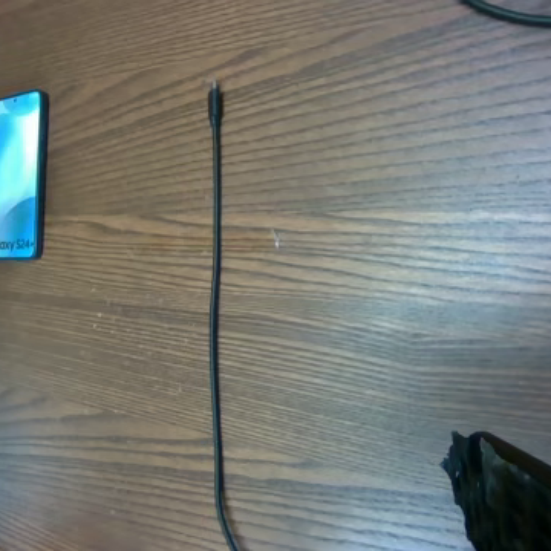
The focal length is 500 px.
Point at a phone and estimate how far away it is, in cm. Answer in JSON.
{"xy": [19, 112], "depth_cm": 47.0}
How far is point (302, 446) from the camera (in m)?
0.33
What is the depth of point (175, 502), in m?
0.38
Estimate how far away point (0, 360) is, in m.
0.48
